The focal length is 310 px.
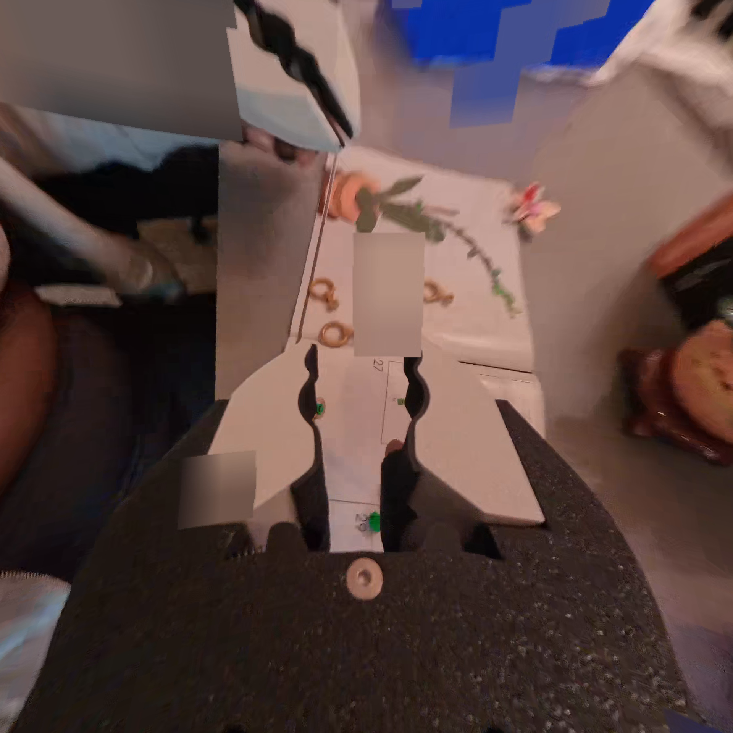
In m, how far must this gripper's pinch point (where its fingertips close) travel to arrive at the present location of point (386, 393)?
0.070

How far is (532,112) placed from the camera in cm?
36.0

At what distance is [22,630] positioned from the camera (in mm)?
167

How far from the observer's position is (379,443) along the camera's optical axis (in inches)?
7.62

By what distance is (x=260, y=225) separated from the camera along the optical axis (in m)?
0.247

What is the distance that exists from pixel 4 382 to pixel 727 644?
455 mm

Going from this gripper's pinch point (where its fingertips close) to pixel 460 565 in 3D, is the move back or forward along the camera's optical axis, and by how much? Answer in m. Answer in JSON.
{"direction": "back", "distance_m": 0.092}

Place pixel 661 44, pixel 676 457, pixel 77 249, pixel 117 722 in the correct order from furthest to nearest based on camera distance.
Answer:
pixel 661 44, pixel 77 249, pixel 676 457, pixel 117 722

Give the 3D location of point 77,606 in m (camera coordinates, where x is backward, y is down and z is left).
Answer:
(-0.049, 0.038, 0.046)

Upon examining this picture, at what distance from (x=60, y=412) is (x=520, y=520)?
291 mm

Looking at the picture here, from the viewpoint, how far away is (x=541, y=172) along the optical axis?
31.9 centimetres

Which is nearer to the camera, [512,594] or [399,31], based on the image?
[512,594]

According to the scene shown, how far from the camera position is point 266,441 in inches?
3.07

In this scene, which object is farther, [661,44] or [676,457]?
[661,44]

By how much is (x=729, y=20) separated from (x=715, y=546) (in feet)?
8.531

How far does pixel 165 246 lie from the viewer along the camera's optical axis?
0.840 m

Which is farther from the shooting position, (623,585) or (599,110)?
(599,110)

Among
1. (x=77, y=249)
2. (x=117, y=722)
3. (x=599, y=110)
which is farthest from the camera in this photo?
(x=599, y=110)

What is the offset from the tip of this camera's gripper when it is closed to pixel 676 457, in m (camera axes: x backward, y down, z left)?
(-0.072, 0.075, -0.219)

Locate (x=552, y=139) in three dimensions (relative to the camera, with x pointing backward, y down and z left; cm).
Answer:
(-34.4, -25.4, -20.8)

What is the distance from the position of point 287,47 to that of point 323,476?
19.7 cm

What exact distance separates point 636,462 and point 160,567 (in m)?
0.273

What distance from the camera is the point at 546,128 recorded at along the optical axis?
1.148 feet

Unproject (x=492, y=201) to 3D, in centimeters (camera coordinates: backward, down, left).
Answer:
(-29.2, -15.7, -12.0)

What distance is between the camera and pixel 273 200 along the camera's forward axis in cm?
25.9

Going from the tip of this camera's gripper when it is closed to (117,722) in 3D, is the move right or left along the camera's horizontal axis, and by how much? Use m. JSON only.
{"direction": "left", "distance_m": 0.028}
